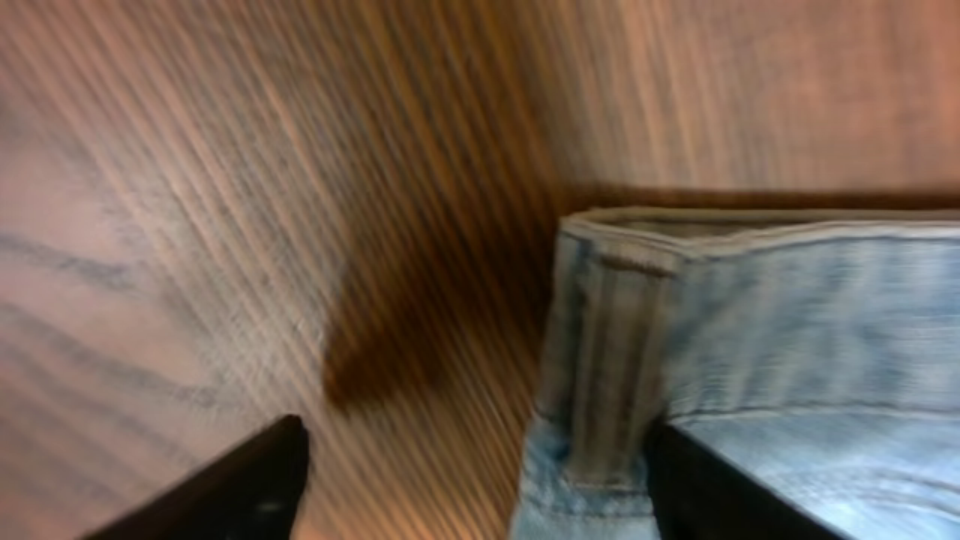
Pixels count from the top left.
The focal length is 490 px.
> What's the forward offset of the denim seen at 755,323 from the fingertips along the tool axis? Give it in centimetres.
~0.9 cm
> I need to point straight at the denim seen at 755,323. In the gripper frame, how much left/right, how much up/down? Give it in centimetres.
5.4 cm right, 2.2 cm up
